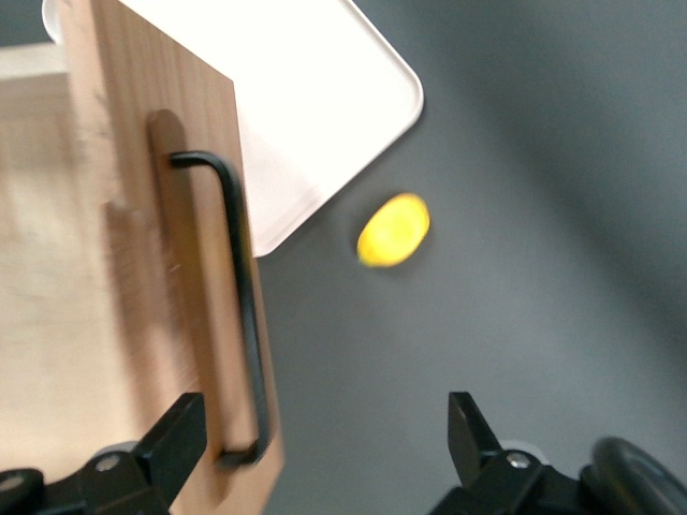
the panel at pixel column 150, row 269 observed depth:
17cm
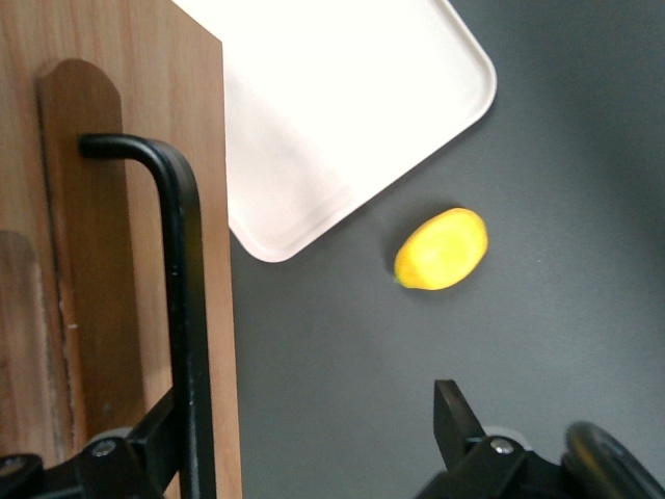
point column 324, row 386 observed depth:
41cm
